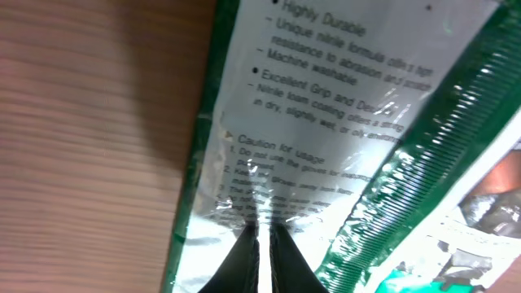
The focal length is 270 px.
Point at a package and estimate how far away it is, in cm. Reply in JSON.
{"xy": [331, 68], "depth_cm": 7.2}
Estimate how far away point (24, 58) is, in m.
0.069
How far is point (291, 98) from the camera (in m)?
0.076
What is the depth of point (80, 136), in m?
0.080
